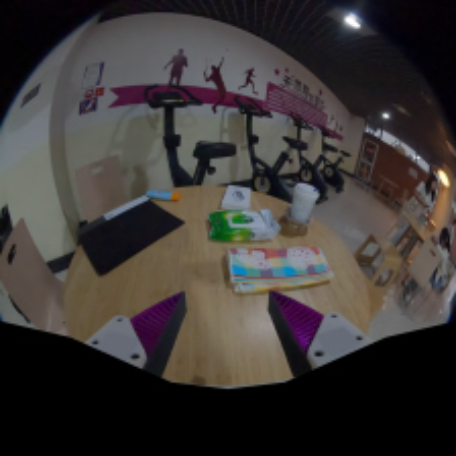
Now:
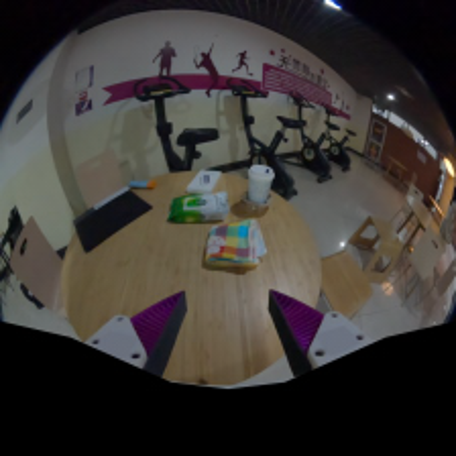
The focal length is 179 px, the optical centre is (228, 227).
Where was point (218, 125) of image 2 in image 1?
[221, 142]
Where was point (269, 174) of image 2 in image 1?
[315, 192]
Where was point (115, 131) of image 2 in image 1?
[117, 137]
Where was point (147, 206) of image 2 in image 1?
[176, 220]
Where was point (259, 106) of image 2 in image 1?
[260, 126]
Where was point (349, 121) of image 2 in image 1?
[341, 142]
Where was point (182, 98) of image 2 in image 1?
[188, 111]
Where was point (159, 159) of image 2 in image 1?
[160, 174]
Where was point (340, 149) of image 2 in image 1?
[334, 170]
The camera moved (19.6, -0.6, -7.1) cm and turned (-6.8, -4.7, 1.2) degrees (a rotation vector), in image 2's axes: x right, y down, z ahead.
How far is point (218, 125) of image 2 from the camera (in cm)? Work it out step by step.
Same point in image 1: (221, 142)
Lens distortion: too large to triangulate
Depth: about 217.2 cm
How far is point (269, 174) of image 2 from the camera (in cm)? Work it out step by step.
Same point in image 1: (315, 192)
Lens distortion: too large to triangulate
Depth: about 56.2 cm
